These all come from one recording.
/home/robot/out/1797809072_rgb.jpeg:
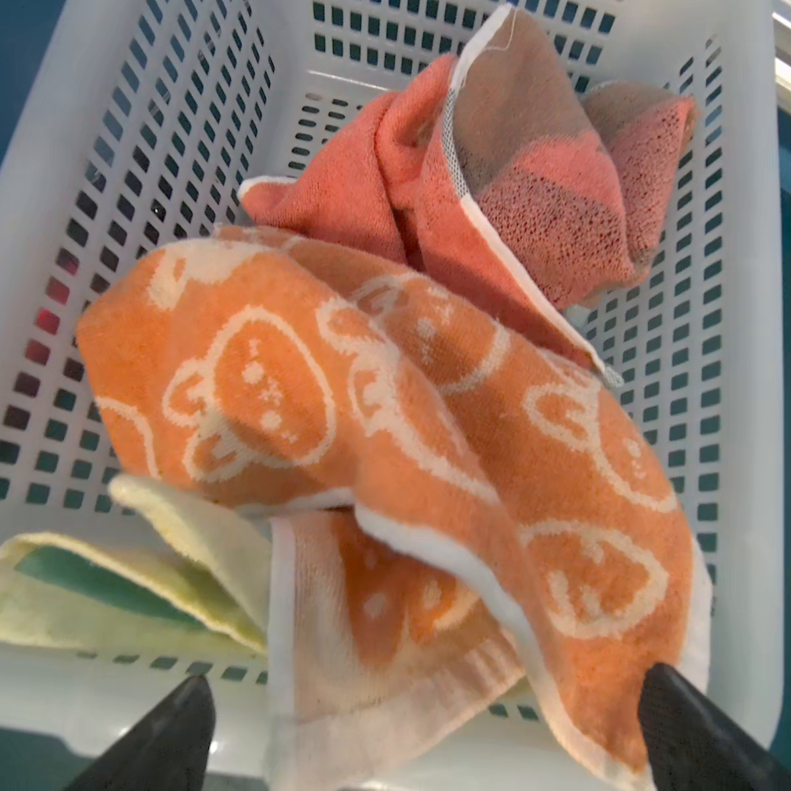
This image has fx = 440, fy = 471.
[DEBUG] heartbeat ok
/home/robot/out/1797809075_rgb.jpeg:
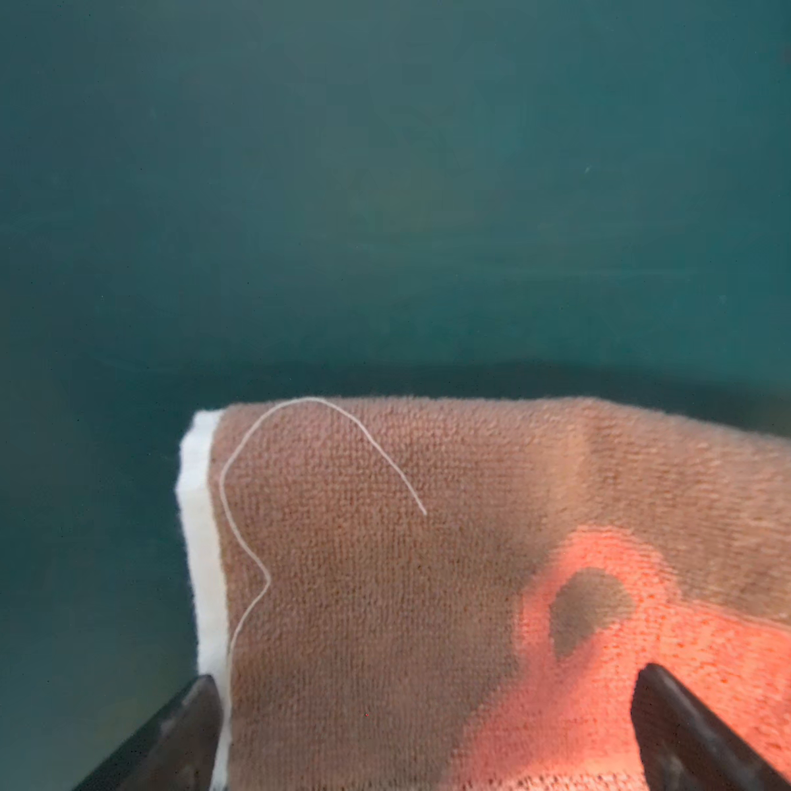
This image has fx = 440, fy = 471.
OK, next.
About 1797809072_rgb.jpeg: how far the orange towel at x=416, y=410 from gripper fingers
6 centimeters
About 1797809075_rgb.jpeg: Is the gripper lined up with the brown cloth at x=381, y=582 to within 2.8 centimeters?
yes
